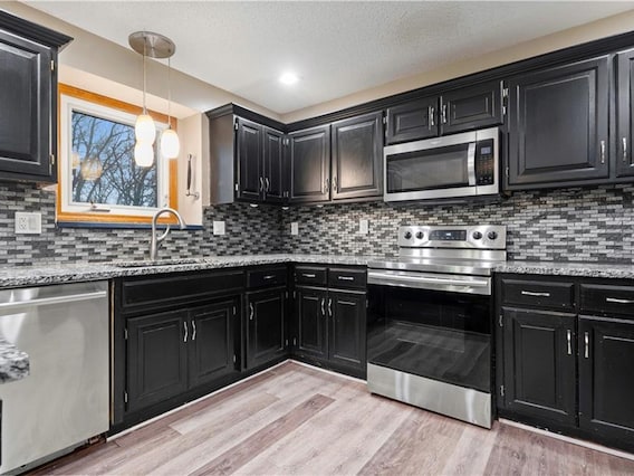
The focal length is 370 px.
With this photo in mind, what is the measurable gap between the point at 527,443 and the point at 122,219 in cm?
301

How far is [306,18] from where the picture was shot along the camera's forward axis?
7.35 ft

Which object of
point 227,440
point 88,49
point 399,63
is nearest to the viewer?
point 227,440

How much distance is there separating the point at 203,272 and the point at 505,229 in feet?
6.99

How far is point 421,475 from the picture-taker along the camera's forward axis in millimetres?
1703

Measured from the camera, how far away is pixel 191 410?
7.42ft

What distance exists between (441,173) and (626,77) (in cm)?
110

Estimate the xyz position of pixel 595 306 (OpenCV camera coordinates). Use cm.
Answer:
(144, 36, 195)

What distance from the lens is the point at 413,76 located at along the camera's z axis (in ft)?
10.1

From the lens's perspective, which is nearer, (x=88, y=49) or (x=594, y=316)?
(x=594, y=316)

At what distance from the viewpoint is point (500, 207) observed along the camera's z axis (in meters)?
2.72

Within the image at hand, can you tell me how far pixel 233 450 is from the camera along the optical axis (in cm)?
185

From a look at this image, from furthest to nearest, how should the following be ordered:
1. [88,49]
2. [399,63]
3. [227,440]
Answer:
[399,63]
[88,49]
[227,440]

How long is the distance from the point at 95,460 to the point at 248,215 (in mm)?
2282

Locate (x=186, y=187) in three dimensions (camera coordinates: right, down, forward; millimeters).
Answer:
(-1133, -442, 3133)

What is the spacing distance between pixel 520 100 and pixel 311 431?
95.3 inches

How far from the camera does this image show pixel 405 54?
2.73m

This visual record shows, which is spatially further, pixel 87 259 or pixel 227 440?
pixel 87 259

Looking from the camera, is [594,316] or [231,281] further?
[231,281]

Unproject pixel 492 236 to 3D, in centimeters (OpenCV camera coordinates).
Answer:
(127, -1, 270)

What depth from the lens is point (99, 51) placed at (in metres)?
2.39

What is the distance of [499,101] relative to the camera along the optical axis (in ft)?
8.15

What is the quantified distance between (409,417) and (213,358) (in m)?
1.31
